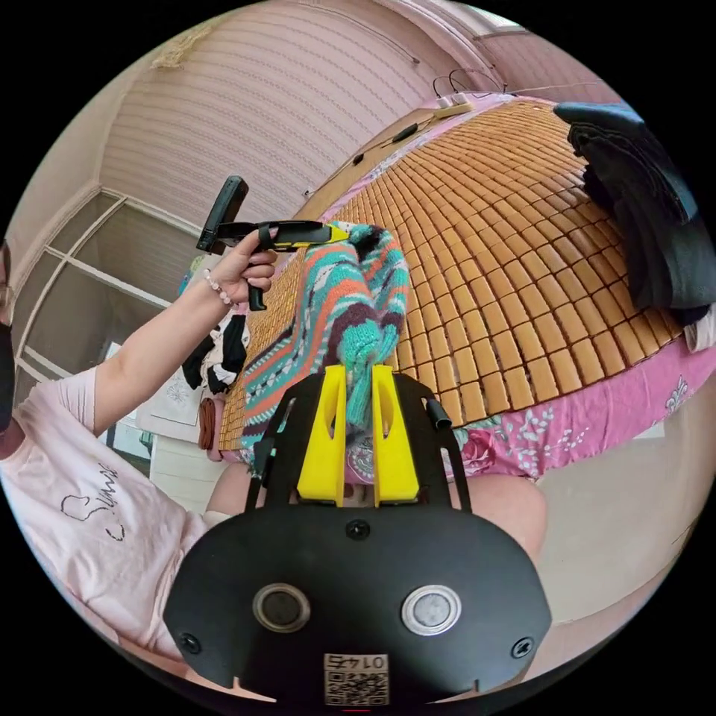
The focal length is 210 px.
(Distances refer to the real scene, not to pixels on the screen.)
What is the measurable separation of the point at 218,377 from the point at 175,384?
683 millimetres

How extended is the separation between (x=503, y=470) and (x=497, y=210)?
0.330 m

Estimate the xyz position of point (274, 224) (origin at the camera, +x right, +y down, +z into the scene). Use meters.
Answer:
(-0.108, -0.179, 0.217)

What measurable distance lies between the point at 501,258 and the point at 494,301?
0.062 meters

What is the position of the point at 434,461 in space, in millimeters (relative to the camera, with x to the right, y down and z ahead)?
(27, 34, 67)

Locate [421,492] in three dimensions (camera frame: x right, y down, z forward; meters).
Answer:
(0.020, 0.041, 0.058)

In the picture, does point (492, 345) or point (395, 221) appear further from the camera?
point (395, 221)

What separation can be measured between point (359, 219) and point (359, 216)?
0.031m

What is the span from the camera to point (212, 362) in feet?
2.543

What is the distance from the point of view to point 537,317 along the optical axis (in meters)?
0.155

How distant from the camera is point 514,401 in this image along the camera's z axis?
154mm

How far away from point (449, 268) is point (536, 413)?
0.207 m

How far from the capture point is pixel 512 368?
0.165 metres

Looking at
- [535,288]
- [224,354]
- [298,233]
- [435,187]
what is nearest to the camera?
[535,288]

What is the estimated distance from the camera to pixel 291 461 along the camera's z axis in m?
0.067

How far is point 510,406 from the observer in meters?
0.156

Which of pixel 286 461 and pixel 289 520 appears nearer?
pixel 289 520

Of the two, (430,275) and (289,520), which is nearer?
(289,520)

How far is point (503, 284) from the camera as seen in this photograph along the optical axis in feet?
0.617

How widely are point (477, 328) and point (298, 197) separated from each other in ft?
6.020

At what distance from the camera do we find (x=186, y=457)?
1.147m

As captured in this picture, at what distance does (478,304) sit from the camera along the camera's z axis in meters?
0.206

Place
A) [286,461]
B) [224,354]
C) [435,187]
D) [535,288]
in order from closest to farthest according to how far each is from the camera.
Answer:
[286,461], [535,288], [435,187], [224,354]
